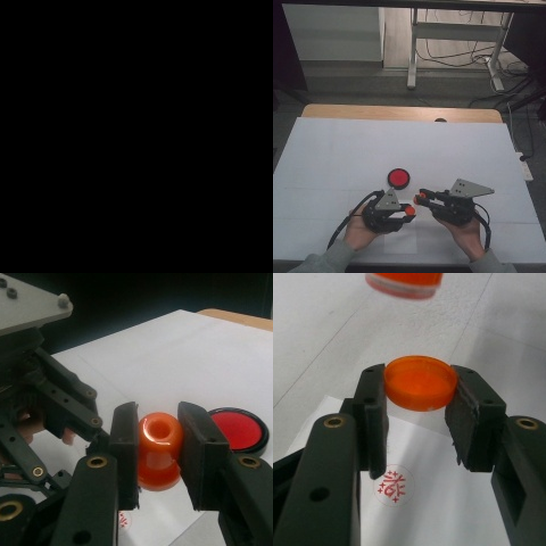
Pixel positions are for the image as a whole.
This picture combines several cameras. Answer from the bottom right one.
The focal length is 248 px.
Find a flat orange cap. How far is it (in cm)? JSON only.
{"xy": [421, 380], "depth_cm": 8.4}
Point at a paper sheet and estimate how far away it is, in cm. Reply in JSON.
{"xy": [427, 500], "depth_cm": 13.8}
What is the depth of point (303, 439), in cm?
15.3
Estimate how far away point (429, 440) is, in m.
0.157
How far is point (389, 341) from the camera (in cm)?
19.9
